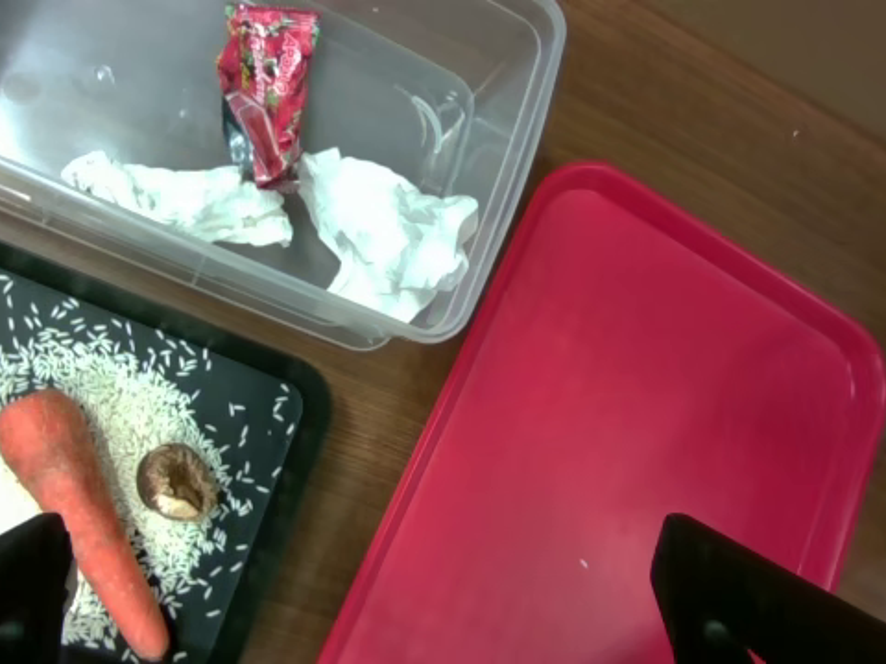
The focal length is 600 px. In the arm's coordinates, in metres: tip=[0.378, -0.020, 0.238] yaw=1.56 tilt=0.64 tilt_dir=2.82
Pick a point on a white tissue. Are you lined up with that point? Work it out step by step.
White tissue: at (394, 229)
Where the gripper would land if it went straight down: (268, 456)
Error right in the image ≈ 0.057 m
Error up in the image ≈ 0.117 m
Image right, in the arm's axes = (cos(yaw), sin(yaw)) = (cos(1.56), sin(1.56)) = (0.011, 1.000)
Image up, in the arm's axes = (-sin(yaw), cos(yaw)) = (-1.000, 0.011)
Move = error right × image right + error up × image up = 0.057 × (0.011, 1.000) + 0.117 × (-1.000, 0.011) = (-0.116, 0.058) m
Target = tip + move = (0.378, -0.020) + (-0.116, 0.058) = (0.262, 0.038) m
Distance to move = √((-0.116)² + 0.058²) = 0.130 m
Lined up (within 0.02 m)? 0.130 ≥ 0.02, so no
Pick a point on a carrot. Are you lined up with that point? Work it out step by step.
Carrot: at (41, 426)
Where the gripper would land if it went straight down: (268, 456)
Error right in the image ≈ -0.107 m
Error up in the image ≈ 0.016 m
Image right, in the arm's axes = (cos(yaw), sin(yaw)) = (cos(1.56), sin(1.56)) = (0.011, 1.000)
Image up, in the arm's axes = (-sin(yaw), cos(yaw)) = (-1.000, 0.011)
Move = error right × image right + error up × image up = -0.107 × (0.011, 1.000) + 0.016 × (-1.000, 0.011) = (-0.017, -0.107) m
Target = tip + move = (0.378, -0.020) + (-0.017, -0.107) = (0.361, -0.127) m
Distance to move = √((-0.017)² + (-0.107)²) = 0.108 m
Lined up (within 0.02 m)? 0.108 ≥ 0.02, so no
